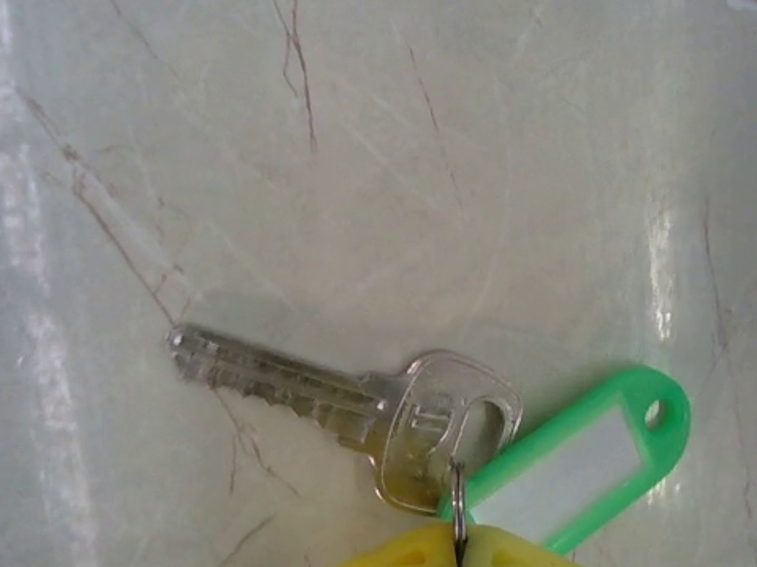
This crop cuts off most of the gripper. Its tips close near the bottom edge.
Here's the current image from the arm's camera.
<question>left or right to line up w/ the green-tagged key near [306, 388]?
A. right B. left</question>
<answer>B.</answer>
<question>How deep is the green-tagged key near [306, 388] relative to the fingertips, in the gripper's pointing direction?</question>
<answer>1.1 centimeters</answer>
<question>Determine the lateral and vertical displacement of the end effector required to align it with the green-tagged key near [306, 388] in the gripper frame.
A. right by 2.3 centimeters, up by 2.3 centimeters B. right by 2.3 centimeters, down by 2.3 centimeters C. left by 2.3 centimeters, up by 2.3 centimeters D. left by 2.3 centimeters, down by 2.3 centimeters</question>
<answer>C.</answer>
